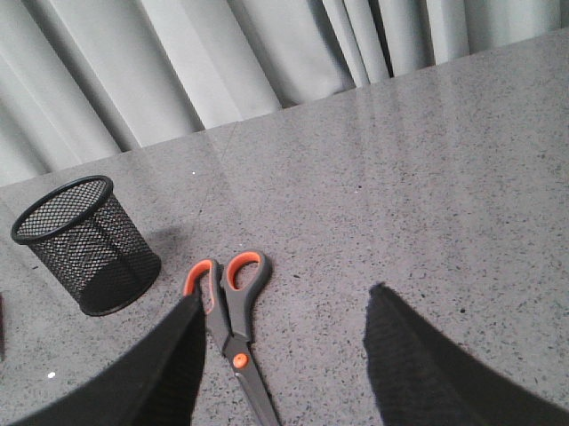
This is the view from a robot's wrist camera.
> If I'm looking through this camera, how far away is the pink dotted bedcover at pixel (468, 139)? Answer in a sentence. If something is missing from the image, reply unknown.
unknown
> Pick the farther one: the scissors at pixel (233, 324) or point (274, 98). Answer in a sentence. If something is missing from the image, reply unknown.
Point (274, 98) is further.
